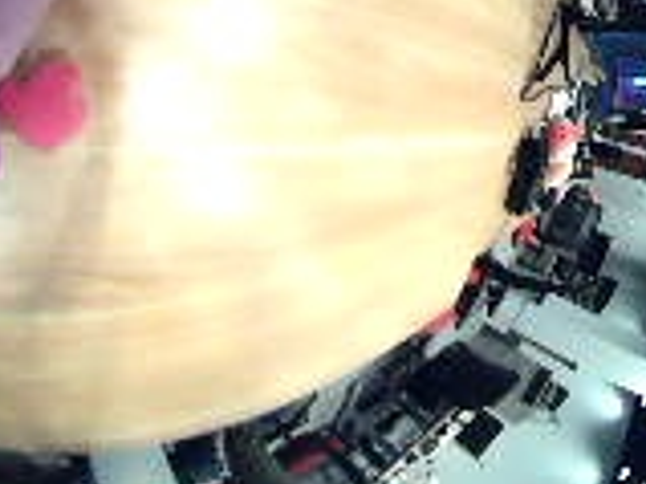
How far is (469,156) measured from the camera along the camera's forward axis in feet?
1.160

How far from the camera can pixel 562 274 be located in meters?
3.951

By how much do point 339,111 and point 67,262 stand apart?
0.198 meters

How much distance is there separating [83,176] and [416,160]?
0.268m

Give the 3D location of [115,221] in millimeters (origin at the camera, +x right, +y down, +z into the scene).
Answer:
(-113, -2, 152)

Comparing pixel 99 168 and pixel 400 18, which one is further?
pixel 400 18

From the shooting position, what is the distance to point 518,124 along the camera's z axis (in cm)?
55.3

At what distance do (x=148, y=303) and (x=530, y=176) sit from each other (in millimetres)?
729

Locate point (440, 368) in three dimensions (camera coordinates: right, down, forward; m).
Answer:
(0.907, 1.059, 2.448)

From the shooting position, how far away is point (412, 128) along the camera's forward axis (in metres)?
0.257

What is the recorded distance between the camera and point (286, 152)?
191mm

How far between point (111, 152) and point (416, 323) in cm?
47.6

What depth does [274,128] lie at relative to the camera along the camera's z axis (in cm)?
17.6

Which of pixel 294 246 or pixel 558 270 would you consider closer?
pixel 294 246

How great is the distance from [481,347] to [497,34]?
5009 mm

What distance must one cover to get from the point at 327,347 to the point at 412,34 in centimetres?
32.6

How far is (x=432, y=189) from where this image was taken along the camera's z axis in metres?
0.328

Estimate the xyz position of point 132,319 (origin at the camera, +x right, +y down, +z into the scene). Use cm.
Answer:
(-12.3, 6.2, 19.3)

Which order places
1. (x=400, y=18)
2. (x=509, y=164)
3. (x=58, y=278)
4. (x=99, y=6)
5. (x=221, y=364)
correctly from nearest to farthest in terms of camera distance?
(x=99, y=6) → (x=58, y=278) → (x=400, y=18) → (x=221, y=364) → (x=509, y=164)

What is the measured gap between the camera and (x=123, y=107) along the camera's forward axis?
12.1 cm

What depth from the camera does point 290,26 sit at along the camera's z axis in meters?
0.144

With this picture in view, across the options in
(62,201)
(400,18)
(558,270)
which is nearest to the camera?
(62,201)

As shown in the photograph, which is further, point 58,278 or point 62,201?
point 58,278
